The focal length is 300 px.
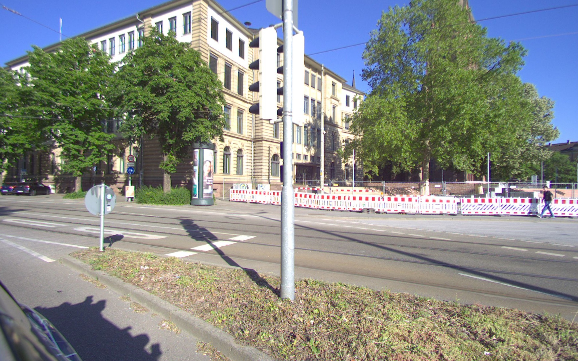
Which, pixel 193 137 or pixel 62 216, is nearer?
pixel 62 216

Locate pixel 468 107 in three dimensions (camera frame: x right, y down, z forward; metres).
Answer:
(15.10, -5.73, 24.67)

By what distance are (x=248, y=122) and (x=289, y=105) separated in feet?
111

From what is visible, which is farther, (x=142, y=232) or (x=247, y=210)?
(x=247, y=210)

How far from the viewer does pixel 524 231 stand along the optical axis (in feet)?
35.2

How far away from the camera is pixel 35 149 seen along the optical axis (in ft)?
118

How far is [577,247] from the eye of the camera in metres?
7.53

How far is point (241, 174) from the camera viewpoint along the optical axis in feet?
118

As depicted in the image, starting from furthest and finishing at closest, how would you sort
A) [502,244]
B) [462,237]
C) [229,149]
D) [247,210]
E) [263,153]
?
[263,153], [229,149], [247,210], [462,237], [502,244]

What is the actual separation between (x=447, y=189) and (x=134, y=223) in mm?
62412

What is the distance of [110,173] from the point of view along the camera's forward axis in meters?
36.4

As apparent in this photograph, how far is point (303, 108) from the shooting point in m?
3.68

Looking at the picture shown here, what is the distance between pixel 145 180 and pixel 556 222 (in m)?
33.0

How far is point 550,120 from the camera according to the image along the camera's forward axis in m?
35.3

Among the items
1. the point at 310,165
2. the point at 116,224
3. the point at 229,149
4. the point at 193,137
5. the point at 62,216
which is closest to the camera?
the point at 116,224

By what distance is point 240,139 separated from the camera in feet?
115

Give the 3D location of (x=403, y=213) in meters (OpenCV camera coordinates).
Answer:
(7.63, 2.12, 19.27)

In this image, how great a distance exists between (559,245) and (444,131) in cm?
2023

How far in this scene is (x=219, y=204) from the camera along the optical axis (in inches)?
927

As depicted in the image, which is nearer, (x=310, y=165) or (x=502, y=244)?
(x=502, y=244)

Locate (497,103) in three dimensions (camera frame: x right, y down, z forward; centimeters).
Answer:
(2037, -704, 2871)

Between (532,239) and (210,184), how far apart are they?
18.2 metres

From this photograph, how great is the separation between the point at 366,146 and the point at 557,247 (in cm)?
2327
